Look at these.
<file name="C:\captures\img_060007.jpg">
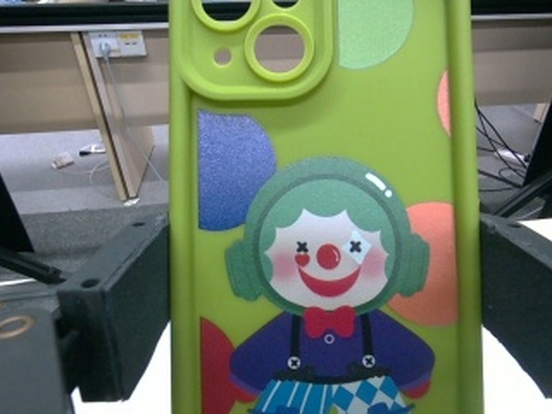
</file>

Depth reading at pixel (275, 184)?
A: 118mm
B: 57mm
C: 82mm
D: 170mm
C
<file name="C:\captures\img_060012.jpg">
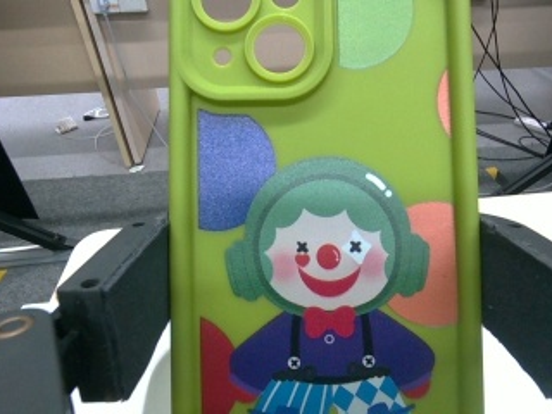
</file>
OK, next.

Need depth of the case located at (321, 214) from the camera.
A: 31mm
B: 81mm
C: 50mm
B
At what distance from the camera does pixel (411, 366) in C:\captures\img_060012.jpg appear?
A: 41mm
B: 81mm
B
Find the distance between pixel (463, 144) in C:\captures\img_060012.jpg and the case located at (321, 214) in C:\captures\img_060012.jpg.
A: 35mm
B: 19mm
A
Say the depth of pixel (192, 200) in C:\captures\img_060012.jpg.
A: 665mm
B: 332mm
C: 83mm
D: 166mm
C
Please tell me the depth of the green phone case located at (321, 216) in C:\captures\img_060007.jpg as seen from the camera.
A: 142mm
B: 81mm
B
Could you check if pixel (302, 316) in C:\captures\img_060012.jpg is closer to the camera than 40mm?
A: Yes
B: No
B
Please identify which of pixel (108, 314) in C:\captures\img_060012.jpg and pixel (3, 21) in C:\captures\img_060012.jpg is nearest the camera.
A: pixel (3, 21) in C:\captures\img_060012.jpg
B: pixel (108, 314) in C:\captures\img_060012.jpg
B
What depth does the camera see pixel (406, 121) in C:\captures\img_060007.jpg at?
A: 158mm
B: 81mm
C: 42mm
B
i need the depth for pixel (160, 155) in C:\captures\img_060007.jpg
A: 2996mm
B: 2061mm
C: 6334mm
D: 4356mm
B
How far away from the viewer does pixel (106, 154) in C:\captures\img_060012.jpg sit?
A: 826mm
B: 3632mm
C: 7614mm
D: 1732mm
D
